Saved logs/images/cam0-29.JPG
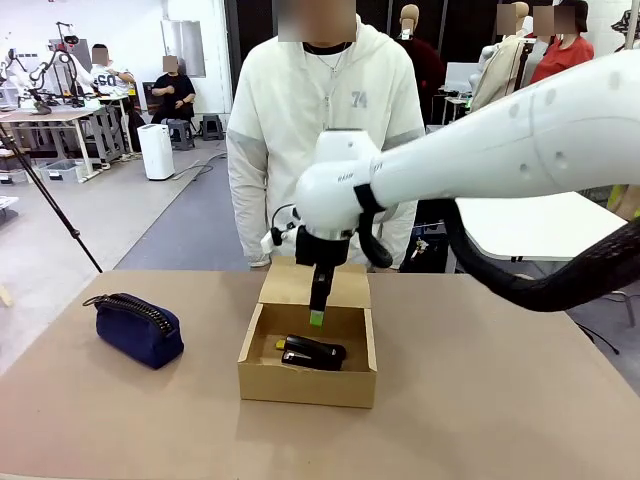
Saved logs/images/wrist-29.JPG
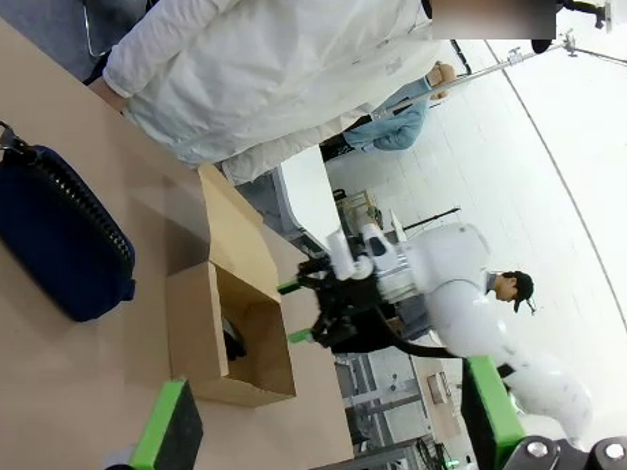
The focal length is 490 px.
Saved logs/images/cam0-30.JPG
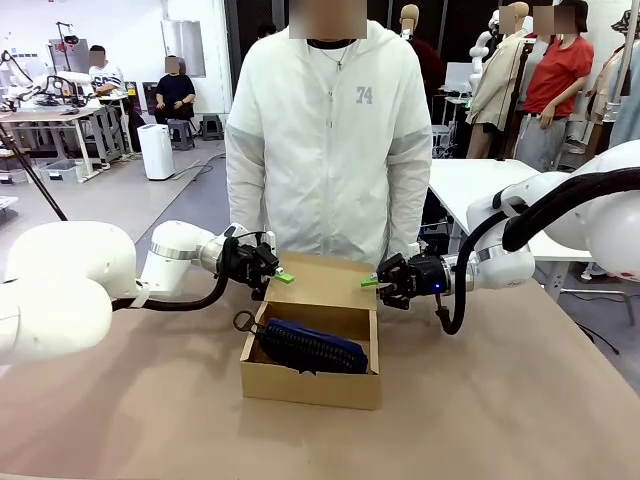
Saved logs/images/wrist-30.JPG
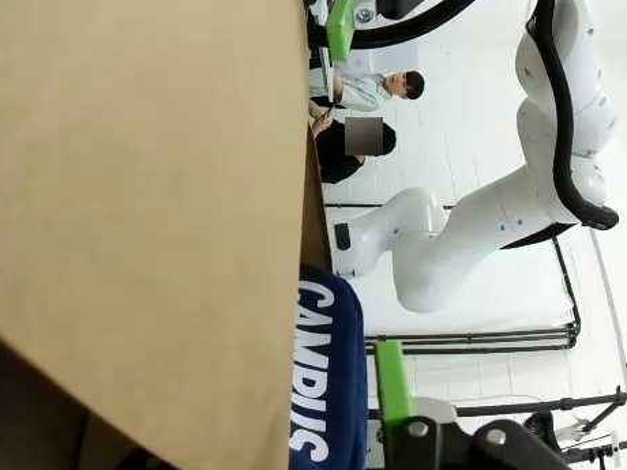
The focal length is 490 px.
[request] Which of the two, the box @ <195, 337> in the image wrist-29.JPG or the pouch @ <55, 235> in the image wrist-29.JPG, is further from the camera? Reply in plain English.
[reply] the box
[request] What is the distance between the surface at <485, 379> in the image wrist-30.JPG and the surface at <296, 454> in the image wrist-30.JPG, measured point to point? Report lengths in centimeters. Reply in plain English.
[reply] Roughly 257.6 cm.
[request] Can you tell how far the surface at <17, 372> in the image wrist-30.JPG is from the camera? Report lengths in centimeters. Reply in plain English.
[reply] That's 14.3 cm.
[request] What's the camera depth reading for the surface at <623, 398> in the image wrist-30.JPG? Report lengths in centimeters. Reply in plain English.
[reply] Somewhere near 102.8 cm.
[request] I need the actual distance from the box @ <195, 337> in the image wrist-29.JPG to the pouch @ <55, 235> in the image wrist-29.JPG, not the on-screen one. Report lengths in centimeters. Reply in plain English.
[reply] Straight line: 27.7 cm.
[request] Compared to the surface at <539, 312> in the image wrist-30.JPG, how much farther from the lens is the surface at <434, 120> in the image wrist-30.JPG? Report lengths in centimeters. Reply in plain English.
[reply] About 85.5 cm further away.
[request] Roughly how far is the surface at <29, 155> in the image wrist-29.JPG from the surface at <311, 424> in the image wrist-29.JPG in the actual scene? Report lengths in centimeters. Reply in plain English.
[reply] Just about 83.8 cm.
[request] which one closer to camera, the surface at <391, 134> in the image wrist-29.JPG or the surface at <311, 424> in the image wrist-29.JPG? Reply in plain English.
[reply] The closer one is the surface at <311, 424> in the image wrist-29.JPG.
